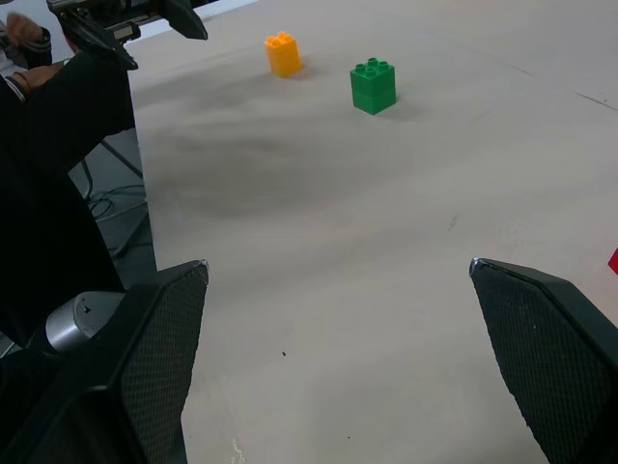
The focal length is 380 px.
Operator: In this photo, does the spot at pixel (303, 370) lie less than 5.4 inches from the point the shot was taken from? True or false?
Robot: False
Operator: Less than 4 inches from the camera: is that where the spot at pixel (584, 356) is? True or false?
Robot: True
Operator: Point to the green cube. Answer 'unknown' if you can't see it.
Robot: (373, 86)
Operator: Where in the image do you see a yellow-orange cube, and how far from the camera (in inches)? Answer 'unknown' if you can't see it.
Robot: (283, 54), 18 inches
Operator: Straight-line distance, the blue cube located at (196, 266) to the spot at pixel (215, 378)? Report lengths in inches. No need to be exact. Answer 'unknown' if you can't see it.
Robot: unknown
